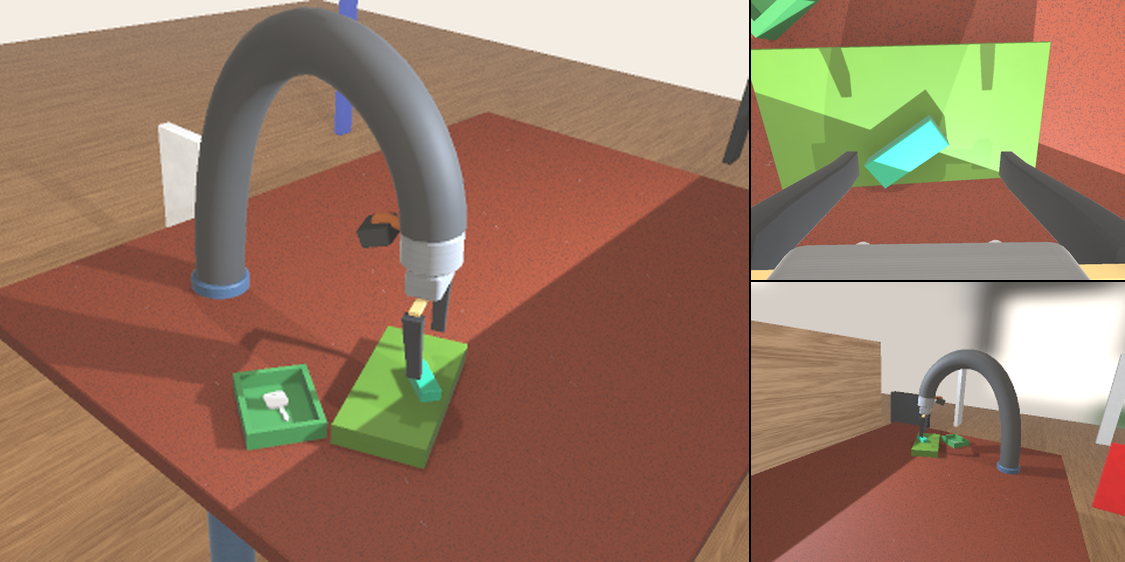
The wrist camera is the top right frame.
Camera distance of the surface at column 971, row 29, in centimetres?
About 19.9 centimetres.
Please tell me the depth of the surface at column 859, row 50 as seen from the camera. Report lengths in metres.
Looks like 0.170 metres.
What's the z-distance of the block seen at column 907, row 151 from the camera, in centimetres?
The depth is 18.1 centimetres.
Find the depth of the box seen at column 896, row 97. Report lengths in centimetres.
18.3 centimetres.
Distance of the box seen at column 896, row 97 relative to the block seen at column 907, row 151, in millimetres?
They're about 44 millimetres apart.
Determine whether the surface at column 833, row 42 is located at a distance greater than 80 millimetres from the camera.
yes
